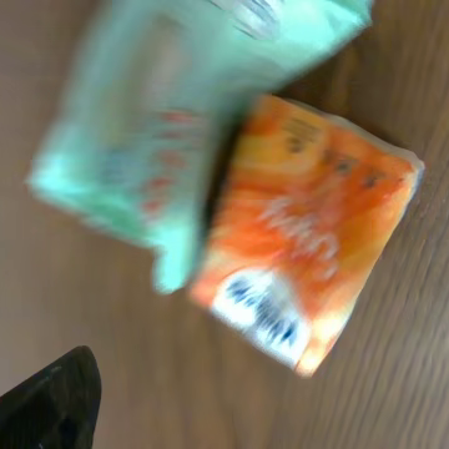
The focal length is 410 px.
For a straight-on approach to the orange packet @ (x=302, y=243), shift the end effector 1.0 centimetres right and 1.3 centimetres up.
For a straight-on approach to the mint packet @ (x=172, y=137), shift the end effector 3.1 centimetres left and 4.2 centimetres up.
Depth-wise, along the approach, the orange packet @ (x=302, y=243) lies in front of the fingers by 4.0 centimetres.
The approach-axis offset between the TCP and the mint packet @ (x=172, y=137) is 5.6 centimetres.
